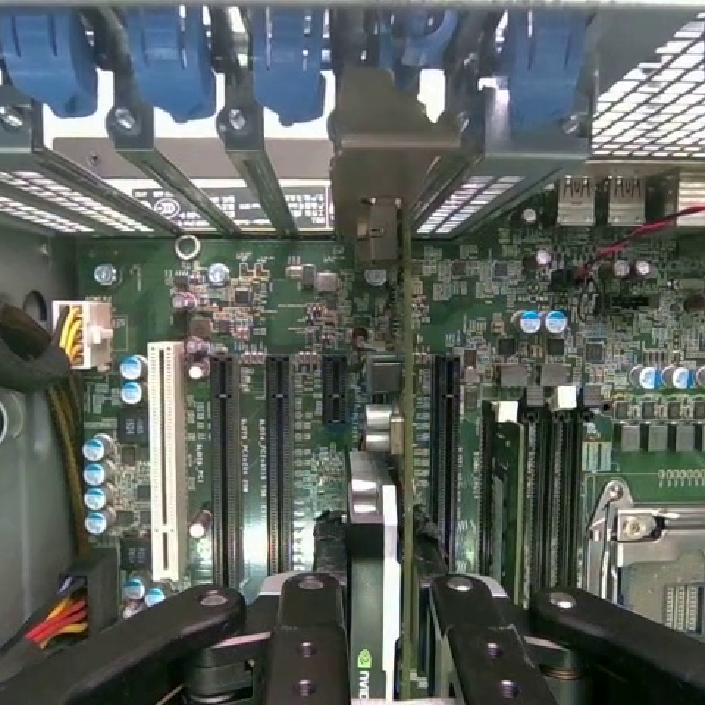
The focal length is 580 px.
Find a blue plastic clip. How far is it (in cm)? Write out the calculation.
Pixel: (169, 60)
Edges: (135, 69), (208, 55)
Apparent span = √((208 − 135)² + (69 − 55)²) = 74 px
Physical span ≈ 1.2 cm
Depth = focal length × physical span ÷ apparent span = 580 × 1.2 ÷ 74 = 9.4 cm
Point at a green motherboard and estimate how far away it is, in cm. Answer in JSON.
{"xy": [272, 307], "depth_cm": 21.5}
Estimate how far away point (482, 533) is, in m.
0.221
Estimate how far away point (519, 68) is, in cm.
9.3
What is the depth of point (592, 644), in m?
0.090
